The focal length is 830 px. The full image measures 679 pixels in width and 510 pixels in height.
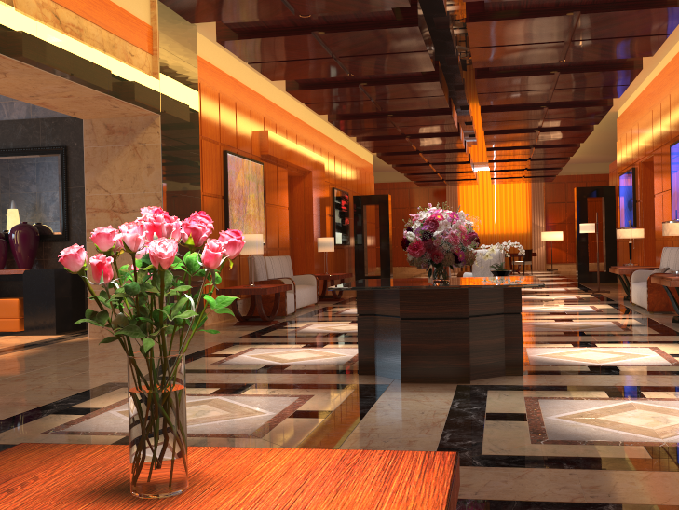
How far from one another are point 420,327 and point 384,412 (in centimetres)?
119

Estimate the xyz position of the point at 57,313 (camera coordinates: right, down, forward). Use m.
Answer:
(-3.69, 0.77, 10.81)

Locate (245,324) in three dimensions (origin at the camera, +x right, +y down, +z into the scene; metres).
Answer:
(-1.31, 0.97, 11.50)

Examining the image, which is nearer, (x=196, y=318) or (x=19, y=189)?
(x=196, y=318)

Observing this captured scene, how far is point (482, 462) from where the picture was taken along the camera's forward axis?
12.9ft

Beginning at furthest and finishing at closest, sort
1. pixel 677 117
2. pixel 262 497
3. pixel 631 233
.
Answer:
pixel 631 233, pixel 677 117, pixel 262 497

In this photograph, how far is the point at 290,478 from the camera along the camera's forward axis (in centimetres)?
180

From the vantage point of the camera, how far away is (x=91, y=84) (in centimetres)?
847

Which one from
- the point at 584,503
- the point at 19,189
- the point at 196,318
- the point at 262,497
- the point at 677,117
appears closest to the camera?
the point at 262,497

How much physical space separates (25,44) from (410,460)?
6.55m

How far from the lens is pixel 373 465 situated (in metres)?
1.89

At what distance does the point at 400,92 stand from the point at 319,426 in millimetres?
7978

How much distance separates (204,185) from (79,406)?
6459 mm

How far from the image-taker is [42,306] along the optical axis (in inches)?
425

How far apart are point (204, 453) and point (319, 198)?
54.3 feet

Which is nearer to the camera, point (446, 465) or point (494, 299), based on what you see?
point (446, 465)

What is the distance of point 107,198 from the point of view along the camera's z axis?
10328mm

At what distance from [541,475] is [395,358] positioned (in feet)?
9.38

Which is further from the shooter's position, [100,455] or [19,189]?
[19,189]

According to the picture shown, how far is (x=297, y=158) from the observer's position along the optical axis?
16.6 m

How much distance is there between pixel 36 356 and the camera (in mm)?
8542

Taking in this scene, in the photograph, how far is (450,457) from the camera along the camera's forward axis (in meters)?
1.95

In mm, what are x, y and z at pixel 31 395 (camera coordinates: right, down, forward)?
(-2292, 1046, 6149)
